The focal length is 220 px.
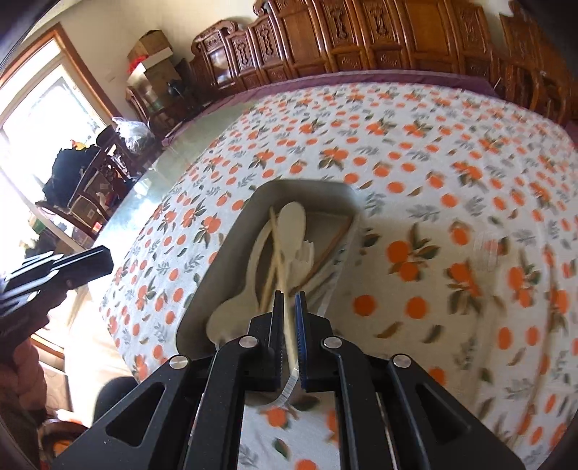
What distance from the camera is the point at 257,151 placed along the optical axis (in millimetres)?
414

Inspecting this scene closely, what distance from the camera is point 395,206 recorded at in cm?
23.2

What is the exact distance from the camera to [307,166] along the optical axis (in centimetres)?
32.7

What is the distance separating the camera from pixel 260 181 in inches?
13.75

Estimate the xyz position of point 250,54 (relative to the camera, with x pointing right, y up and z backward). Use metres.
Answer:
(-0.249, 1.278, -1.077)

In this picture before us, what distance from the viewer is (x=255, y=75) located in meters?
1.192

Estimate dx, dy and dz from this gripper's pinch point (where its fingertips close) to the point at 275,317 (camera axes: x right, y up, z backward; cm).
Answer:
(-0.7, 0.3, 3.2)

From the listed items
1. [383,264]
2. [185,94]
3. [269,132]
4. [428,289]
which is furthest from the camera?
[185,94]

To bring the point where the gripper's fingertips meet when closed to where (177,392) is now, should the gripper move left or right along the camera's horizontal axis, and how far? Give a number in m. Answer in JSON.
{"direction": "left", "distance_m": 0.036}

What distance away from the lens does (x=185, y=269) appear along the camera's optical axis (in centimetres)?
30.0

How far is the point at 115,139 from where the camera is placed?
3.020 feet

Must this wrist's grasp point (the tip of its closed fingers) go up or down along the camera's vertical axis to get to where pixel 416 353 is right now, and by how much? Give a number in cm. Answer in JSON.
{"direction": "down", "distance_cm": 5.4}

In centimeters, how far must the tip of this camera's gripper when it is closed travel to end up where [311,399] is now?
10.2

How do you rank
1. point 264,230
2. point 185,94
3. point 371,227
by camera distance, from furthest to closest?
point 185,94 > point 264,230 > point 371,227

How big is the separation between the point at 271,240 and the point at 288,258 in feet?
0.106

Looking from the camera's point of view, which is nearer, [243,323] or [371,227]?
[243,323]

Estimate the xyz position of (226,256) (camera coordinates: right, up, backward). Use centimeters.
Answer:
(-6.3, -1.2, -22.3)

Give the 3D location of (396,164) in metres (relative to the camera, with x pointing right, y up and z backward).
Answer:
(0.150, 0.110, -0.266)

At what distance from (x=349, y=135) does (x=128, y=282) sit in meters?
0.488

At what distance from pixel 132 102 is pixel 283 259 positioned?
2169mm

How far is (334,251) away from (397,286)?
0.244ft

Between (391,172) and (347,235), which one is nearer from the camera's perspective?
(347,235)

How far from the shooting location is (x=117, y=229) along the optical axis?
51.9 centimetres

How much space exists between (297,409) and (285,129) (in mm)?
474

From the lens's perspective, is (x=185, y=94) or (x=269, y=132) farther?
(x=185, y=94)

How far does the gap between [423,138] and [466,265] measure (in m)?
0.225

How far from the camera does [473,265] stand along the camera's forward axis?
0.161 metres
